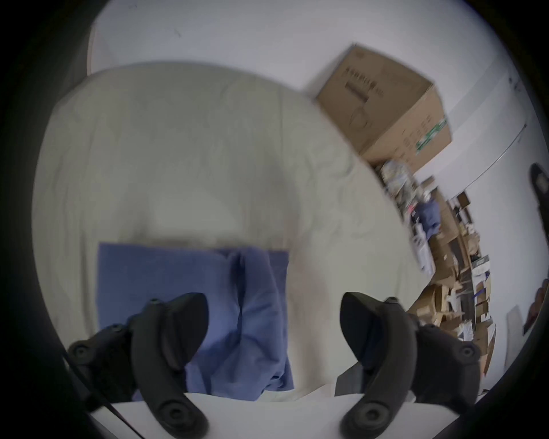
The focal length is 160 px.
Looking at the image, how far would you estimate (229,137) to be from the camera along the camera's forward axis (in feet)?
0.975

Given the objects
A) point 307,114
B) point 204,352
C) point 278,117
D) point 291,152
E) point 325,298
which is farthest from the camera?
point 307,114

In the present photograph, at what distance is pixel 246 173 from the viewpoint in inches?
10.73

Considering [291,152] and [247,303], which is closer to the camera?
[247,303]

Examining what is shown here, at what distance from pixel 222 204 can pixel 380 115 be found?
728 millimetres

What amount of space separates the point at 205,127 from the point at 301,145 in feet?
0.823

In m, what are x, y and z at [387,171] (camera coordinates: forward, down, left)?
(0.582, -0.216, -0.496)

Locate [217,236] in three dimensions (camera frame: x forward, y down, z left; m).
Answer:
(0.203, 0.021, 0.075)

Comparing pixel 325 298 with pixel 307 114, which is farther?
pixel 307 114

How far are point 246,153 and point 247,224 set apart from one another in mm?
152

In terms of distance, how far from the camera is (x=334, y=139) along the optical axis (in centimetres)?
55.9

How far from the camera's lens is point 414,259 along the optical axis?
0.466m

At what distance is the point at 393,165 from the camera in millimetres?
579

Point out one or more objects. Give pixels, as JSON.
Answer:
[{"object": "blue short-sleeved shirt", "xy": [178, 276]}]

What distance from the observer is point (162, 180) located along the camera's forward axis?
196 mm

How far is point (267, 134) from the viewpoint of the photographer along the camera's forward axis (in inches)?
14.09

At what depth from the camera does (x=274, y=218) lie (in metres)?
0.256

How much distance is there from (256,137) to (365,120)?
1.887 ft
